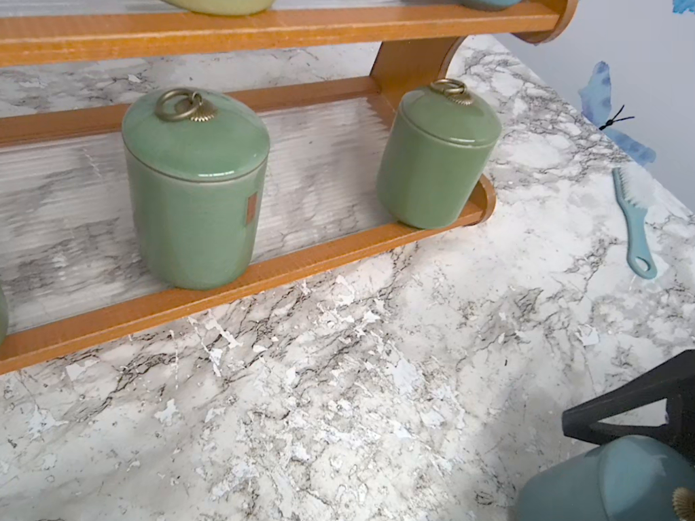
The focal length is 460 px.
Prompt: How far apart are point (296, 83) and point (229, 152) in real space, point to point, in cm?
Response: roughly 28.4 cm

Prompt: How much distance separates the camera from point (355, 32), in cm?
Response: roughly 25.6 cm

Prompt: Figure out whether point (268, 477) or point (128, 235) is nearer the camera.
Response: point (268, 477)

Prompt: What depth does the camera see point (296, 83) at, in cm?
Response: roughly 50.1 cm

Prompt: Out of point (229, 152) and point (113, 92), which one is the farther away?
Response: point (113, 92)

Prompt: Estimate how far from the lens point (219, 469) is. Give it in cm.
Response: roughly 24.6 cm

Prompt: Can you measure point (355, 32) to point (268, 477), in cm?
Response: roughly 23.4 cm

